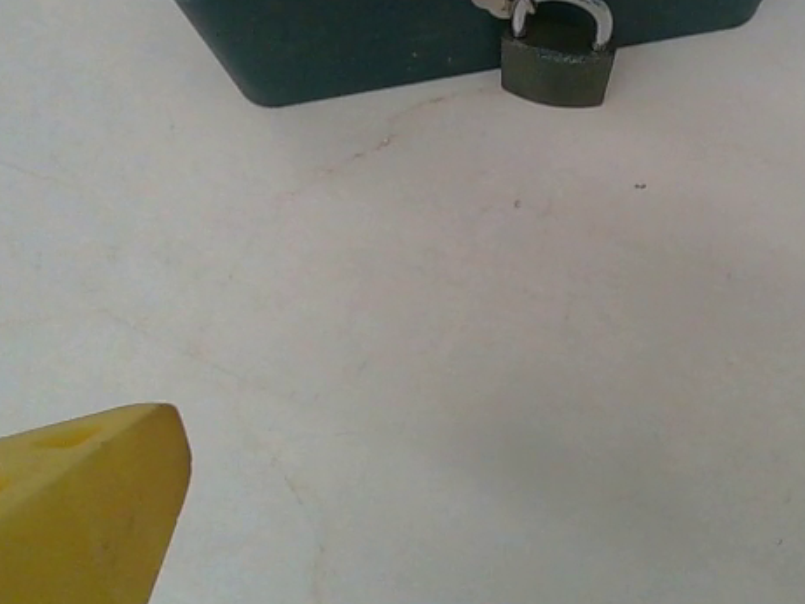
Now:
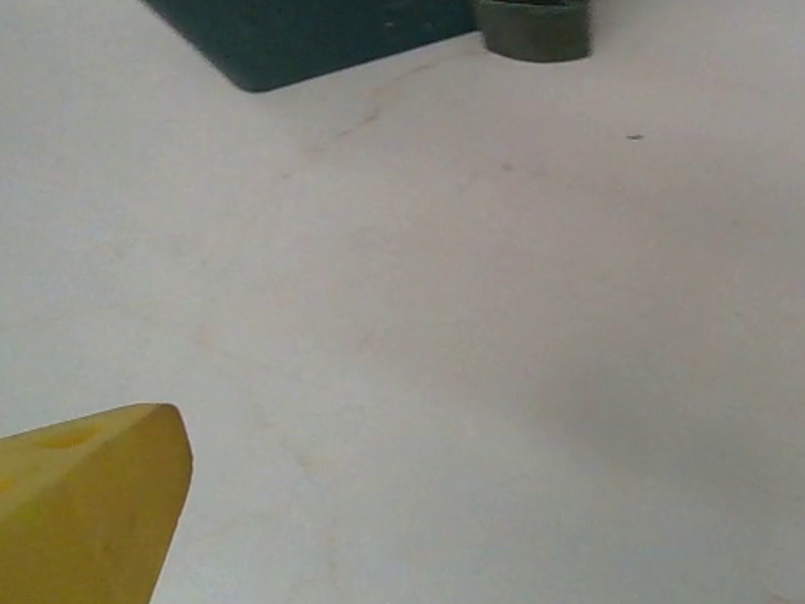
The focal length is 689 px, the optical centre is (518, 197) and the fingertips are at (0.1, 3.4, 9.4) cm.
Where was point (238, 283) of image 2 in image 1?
[234, 297]
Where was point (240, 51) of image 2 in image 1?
[263, 66]
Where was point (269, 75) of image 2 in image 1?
[285, 92]
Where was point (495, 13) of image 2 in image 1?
[522, 55]
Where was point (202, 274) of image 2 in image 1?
[197, 285]
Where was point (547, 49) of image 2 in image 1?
[564, 95]
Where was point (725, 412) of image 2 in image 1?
[710, 456]
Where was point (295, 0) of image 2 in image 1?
[333, 24]
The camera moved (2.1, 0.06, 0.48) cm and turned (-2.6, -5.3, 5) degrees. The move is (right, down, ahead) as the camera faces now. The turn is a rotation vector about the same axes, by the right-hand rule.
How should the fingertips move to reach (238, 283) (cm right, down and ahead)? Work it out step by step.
In image 1: (234, 297)
Lens distortion: small
With the camera's turn undone = (234, 297) rotated by (2.6, 5.3, -5) degrees = (315, 283)
Parallax in x = 315 - 238 = 77 px
Pixels from centre = 315 - 518 = -203 px
Depth = (focal length × move right - pixels from centre × move ahead) / parallax = (689 × 2.1 - (-203) × 0.48) / 77 = (1446.9 - (-97.44)) / 77 = 1544.34 / 77 = 20.1 cm
Right of the camera = (x - centre x) × depth / focal length = (238 - 518) × 20.1 / 689 = -8.2 cm
Down from the camera = (y - centre y) × depth / focal length = (283 - 197) × 20.1 / 689 = 2.5 cm
From the fingertips = (right, down, depth) - fingertips = (-8.2, 2.5, 20.1) - (0.1, 3.4, 9.4) = (-8.3, -0.9, 10.7) cm
Would the fingertips close on that exact spot? no
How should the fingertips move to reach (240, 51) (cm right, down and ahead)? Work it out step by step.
In image 1: (263, 66)
Lens distortion: small
With the camera's turn undone = (263, 66) rotated by (2.6, 5.3, -5) degrees = (320, 57)
Parallax in x = 320 - 240 = 80 px
Pixels from centre = 320 - 518 = -198 px
Depth = (focal length × move right - pixels from centre × move ahead) / parallax = (689 × 2.1 - (-198) × 0.48) / 80 = (1446.9 - (-95.04)) / 80 = 1541.94 / 80 = 19.3 cm
Right of the camera = (x - centre x) × depth / focal length = (240 - 518) × 19.3 / 689 = -7.8 cm
Down from the camera = (y - centre y) × depth / focal length = (51 - 197) × 19.3 / 689 = -4.1 cm
From the fingertips = (right, down, depth) - fingertips = (-7.8, -4.1, 19.3) - (0.1, 3.4, 9.4) = (-7.9, -7.5, 9.9) cm
Would the fingertips close on that exact spot? no
